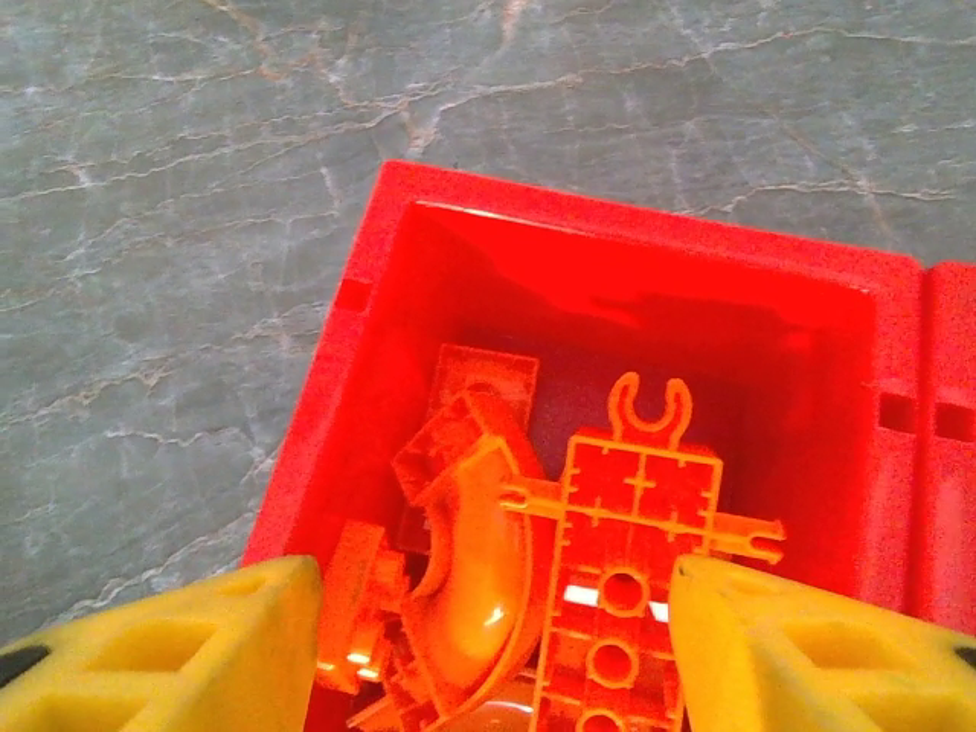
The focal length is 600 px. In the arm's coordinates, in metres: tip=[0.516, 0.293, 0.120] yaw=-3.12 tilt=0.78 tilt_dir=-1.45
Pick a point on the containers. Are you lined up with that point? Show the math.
Containers: pixel (641, 229)
Where the gripper would land, going straight down: (516, 576)
Gap right in the image ≈ 0.031 m
Gap up in the image ≈ 0.071 m
Image right, in the arm's axes = (cos(yaw), sin(yaw)) = (cos(-3.12), sin(-3.12)) = (-1.000, -0.022)
Image up, in the arm's axes = (-sin(yaw), cos(yaw)) = (0.022, -1.000)
Move = gap right · image right + gap up · image up = 0.031 · (-1.000, -0.022) + 0.071 · (0.022, -1.000) = (-0.029, -0.072) m
Goal = tip + move = (0.516, 0.293) + (-0.029, -0.072) = (0.487, 0.221) m
Distance to move = √((-0.029)² + (-0.072)²) = 0.078 m
Lined up (within 0.02 m)? 0.078 ≥ 0.02, so no
